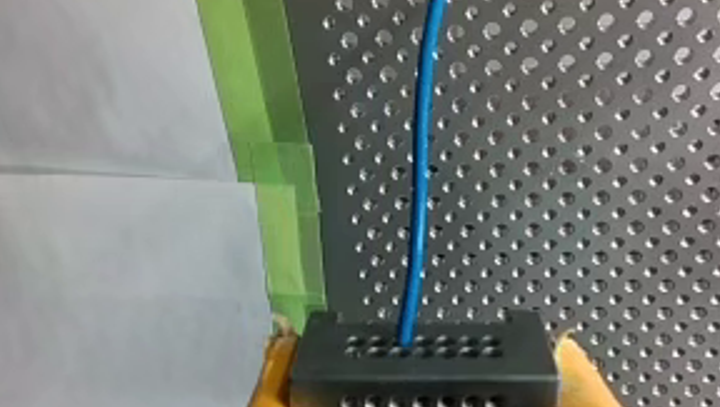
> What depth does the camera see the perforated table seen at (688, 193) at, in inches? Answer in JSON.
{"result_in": 16.8}
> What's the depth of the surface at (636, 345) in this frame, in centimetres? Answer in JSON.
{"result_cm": 47.3}
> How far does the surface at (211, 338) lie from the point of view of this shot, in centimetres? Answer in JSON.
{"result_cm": 54.8}
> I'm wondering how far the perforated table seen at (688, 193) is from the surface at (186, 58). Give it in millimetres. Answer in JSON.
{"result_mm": 303}
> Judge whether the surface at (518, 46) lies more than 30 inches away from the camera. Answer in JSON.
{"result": false}
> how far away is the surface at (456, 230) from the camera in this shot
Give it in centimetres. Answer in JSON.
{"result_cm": 46.5}
